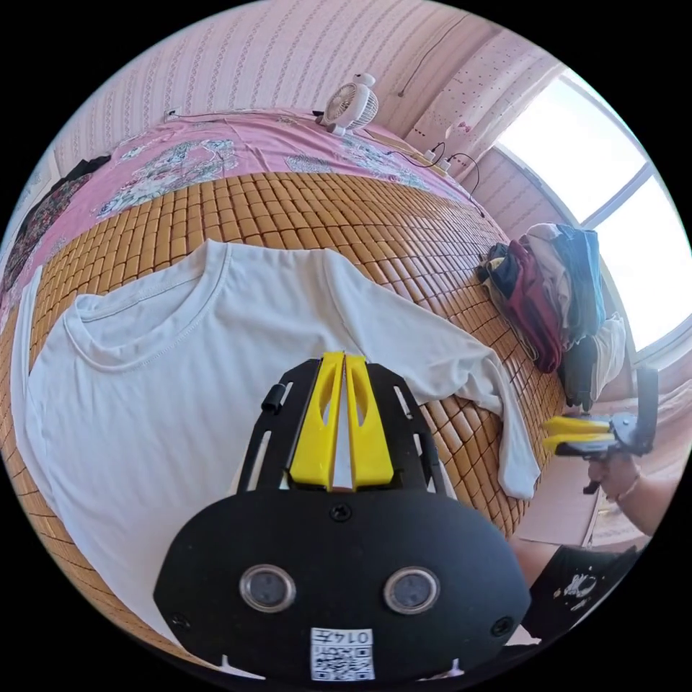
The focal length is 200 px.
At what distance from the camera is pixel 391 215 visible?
331 millimetres

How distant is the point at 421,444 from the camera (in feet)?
0.230

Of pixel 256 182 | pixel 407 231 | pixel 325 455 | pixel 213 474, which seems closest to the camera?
pixel 325 455

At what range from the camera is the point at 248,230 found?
8.24 inches

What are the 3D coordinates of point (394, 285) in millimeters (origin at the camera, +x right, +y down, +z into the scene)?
(63, -90, 259)

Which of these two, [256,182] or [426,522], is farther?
[256,182]

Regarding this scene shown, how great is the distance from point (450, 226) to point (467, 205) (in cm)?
40.2

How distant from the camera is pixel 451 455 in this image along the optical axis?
20.1 centimetres

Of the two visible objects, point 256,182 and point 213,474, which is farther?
point 256,182

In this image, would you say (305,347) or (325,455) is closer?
(325,455)

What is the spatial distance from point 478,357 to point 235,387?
294 millimetres

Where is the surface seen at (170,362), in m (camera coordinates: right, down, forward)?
(-0.156, 0.009, 0.138)

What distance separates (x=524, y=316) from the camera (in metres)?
0.309

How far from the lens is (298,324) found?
19.1 centimetres

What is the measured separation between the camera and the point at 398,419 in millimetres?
79

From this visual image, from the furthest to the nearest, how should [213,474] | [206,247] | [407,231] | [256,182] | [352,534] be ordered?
1. [407,231]
2. [256,182]
3. [206,247]
4. [213,474]
5. [352,534]

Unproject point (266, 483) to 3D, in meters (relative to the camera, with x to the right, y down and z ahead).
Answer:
(-0.027, 0.043, 0.055)

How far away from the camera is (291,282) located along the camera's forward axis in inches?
8.00

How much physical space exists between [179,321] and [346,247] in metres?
0.218

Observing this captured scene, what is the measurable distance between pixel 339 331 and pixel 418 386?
4.08 inches

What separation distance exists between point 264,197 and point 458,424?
42.0 centimetres

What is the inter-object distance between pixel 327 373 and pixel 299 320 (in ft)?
0.348

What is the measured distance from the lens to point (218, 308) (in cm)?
16.8
